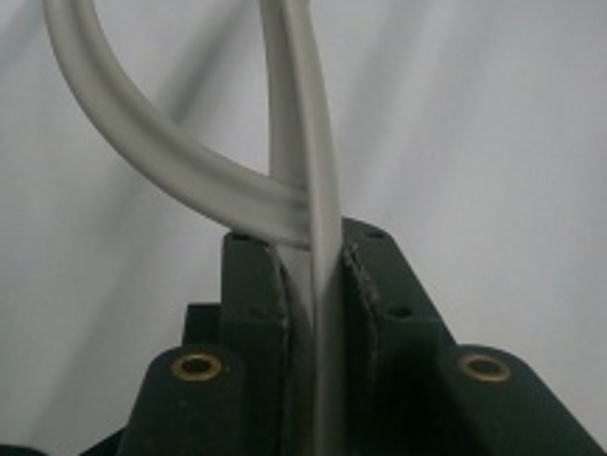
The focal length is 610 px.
**Question:** is the point at <65, 286> behind the point at <406, 102> depth-wise
True or false?
**Answer:** false

**Question:** the depth at the point at <205, 267>?
**Answer:** around 162 mm

**Question:** How far is the point at <485, 194> from me, looking through this camera?
**Answer:** around 189 mm

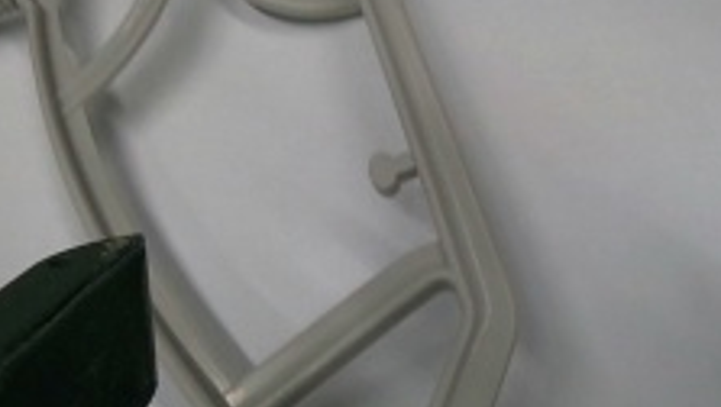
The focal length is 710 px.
**Question:** is the point at <176, 347> behind the point at <677, 33> depth-wise
True or false?
**Answer:** false

**Question:** the depth at the point at <434, 169>?
**Answer:** around 172 mm

**Question:** How far is the point at <541, 263> from me, looking through this camera?
**Answer:** around 157 mm

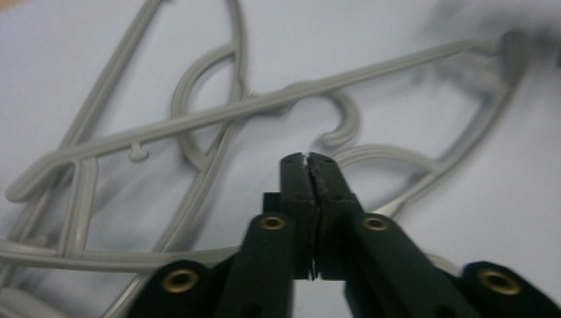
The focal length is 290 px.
**Question:** is the bars @ <265, 105> behind the point at <334, 162> depth-wise
True or false?
**Answer:** true

**Question:** the depth at the point at <70, 47>?
**Answer:** around 237 mm

**Question:** How far is the point at <510, 164> from me, looking through this camera?
**Answer:** around 212 mm

